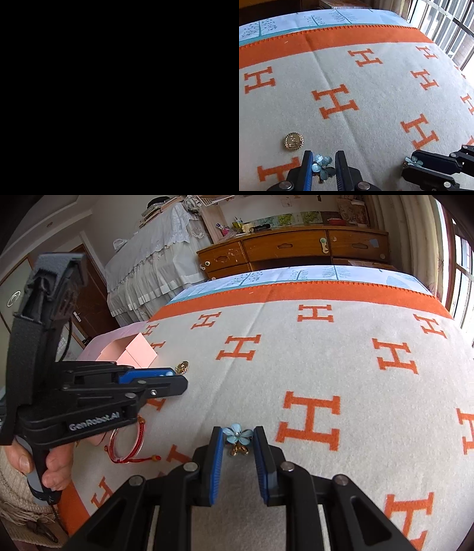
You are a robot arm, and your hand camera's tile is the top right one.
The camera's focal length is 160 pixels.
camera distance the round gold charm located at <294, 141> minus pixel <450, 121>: -69 mm.
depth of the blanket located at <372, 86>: 221 mm.
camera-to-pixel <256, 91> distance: 177 mm.
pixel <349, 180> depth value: 84 mm.
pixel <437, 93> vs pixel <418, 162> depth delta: 98 mm.
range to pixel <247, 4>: 660 mm.
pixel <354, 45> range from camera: 281 mm.
